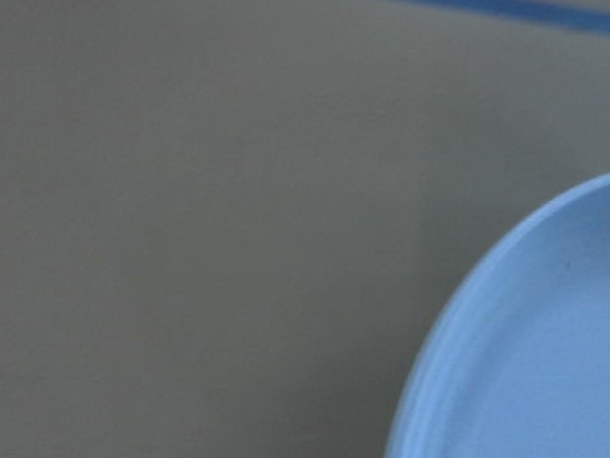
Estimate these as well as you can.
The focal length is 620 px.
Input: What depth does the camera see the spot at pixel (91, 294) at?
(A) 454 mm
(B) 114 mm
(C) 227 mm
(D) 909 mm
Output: C
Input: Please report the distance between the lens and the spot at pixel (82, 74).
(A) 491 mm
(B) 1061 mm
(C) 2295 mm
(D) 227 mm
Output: D
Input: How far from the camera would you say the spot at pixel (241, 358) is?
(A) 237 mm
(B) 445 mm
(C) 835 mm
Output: A
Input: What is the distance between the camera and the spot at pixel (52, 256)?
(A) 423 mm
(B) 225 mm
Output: B
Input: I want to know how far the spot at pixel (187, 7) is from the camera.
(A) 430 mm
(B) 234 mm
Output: B
